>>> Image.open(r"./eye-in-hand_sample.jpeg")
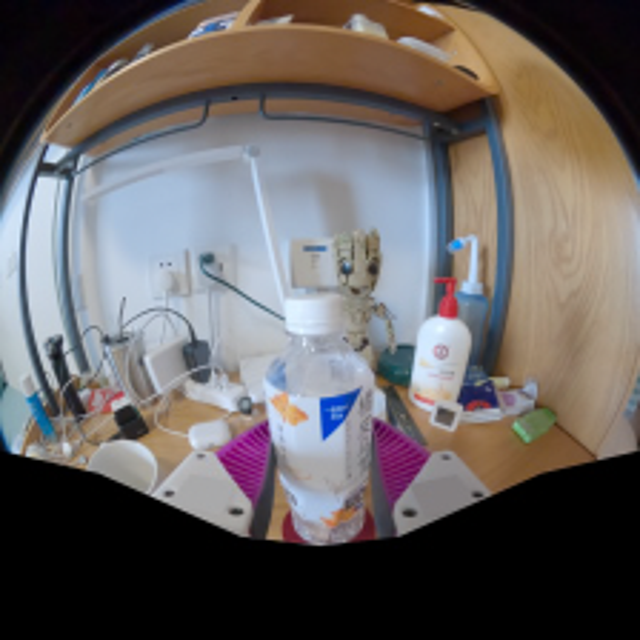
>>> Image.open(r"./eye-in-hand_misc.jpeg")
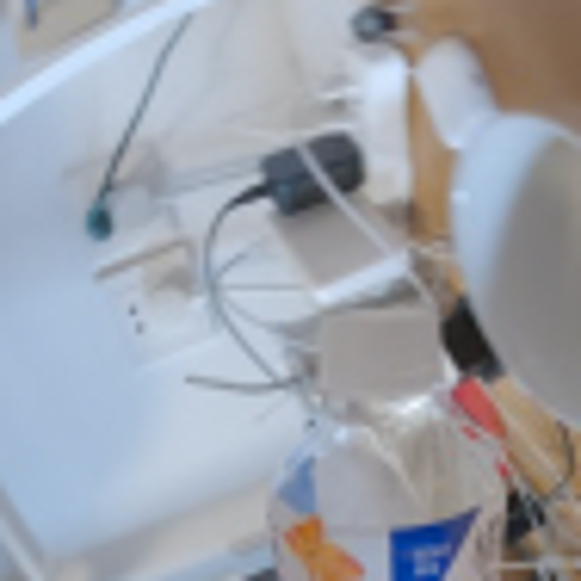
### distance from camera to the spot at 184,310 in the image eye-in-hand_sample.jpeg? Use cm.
The estimated depth of the spot at 184,310 in the image eye-in-hand_sample.jpeg from the camera is 42.5 centimeters.

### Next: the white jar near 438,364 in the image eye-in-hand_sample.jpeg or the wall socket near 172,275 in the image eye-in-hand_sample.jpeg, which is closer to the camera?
Of the white jar near 438,364 in the image eye-in-hand_sample.jpeg and the wall socket near 172,275 in the image eye-in-hand_sample.jpeg, the one in front from the camera's view is the white jar.

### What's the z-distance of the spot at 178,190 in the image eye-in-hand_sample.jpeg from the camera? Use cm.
The spot at 178,190 in the image eye-in-hand_sample.jpeg is at a depth of 36.3 centimeters.

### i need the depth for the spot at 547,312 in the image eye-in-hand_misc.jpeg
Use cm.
The distance from the camera to the spot at 547,312 in the image eye-in-hand_misc.jpeg is 16.0 centimeters.

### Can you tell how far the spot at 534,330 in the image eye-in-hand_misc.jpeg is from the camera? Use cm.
Seen from the camera, the spot at 534,330 in the image eye-in-hand_misc.jpeg lies at a depth of 16.0 centimeters.

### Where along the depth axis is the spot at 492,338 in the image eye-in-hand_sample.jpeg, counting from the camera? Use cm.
The spot at 492,338 in the image eye-in-hand_sample.jpeg has a depth from the camera of 38.8 centimeters.

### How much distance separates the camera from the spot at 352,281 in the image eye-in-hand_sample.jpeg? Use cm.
The estimated depth of the spot at 352,281 in the image eye-in-hand_sample.jpeg from the camera is 33.1 centimeters.

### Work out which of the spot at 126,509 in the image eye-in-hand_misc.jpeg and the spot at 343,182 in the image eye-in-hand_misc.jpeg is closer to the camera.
Looking at the spot at 126,509 in the image eye-in-hand_misc.jpeg and the spot at 343,182 in the image eye-in-hand_misc.jpeg, the camera sits closer to the spot at 343,182 in the image eye-in-hand_misc.jpeg.

